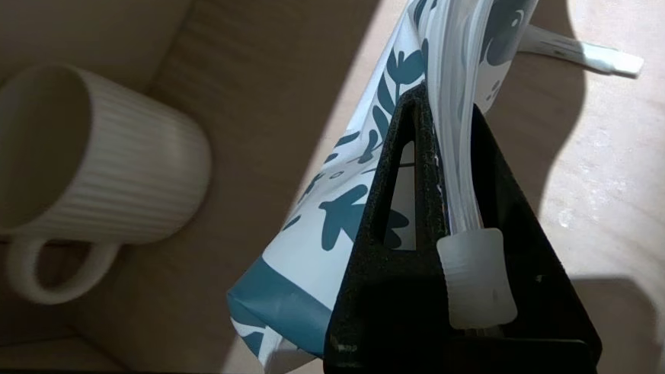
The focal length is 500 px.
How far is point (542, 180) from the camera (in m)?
0.26
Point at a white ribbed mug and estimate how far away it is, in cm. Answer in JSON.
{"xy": [88, 163], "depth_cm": 23.2}
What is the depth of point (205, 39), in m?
0.36
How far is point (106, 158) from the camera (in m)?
0.24
